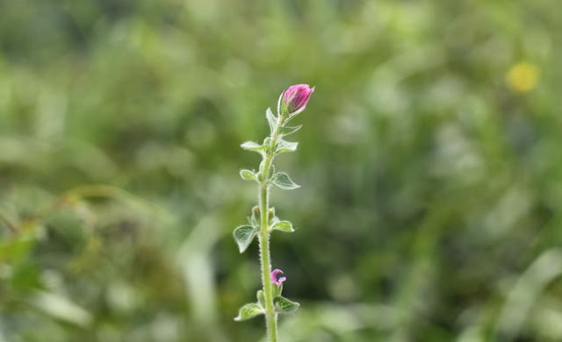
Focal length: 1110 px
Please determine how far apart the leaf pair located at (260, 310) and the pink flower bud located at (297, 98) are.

3.8 inches

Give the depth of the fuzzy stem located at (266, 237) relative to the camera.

18.9 inches

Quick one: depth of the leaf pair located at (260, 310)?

19.3 inches

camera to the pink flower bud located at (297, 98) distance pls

18.5 inches

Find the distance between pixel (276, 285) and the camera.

19.6 inches

